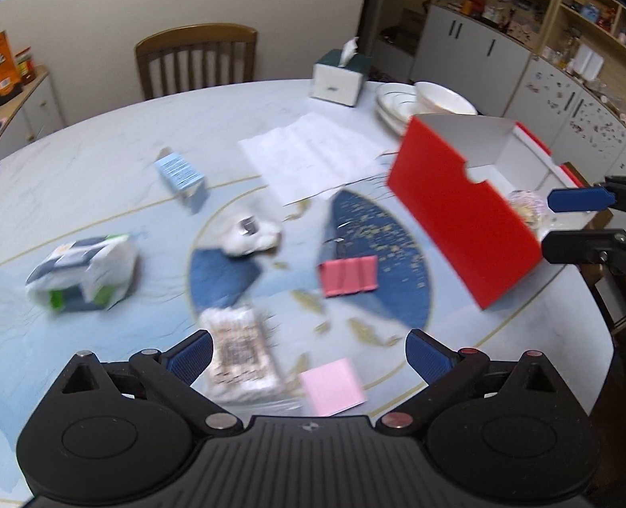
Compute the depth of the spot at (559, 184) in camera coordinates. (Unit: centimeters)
36.0 centimeters.
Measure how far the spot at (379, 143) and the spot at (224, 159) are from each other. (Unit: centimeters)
23.9 centimeters.
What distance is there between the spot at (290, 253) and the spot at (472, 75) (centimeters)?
228.0 centimeters.
